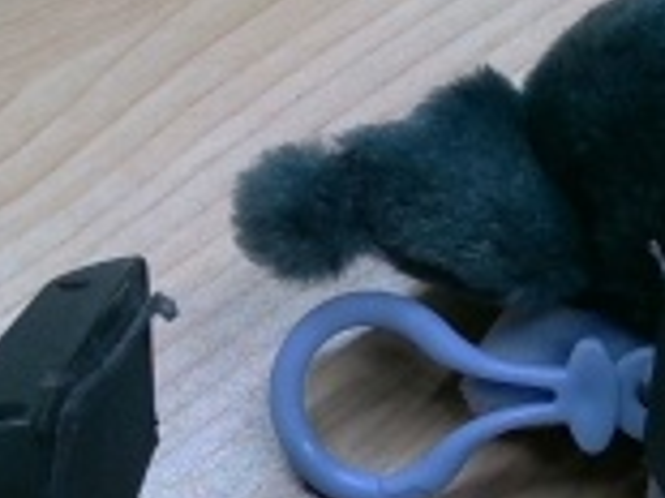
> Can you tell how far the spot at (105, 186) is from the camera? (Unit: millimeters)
It's about 152 millimeters away.
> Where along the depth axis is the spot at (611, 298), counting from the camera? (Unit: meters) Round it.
0.11 meters from the camera.
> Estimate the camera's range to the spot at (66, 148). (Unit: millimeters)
Estimated at 157 millimeters.
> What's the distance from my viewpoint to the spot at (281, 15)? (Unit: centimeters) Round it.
Roughly 17 centimeters from the viewpoint.
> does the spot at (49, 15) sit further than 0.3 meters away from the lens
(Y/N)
N.
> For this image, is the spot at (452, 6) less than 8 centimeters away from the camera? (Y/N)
N.
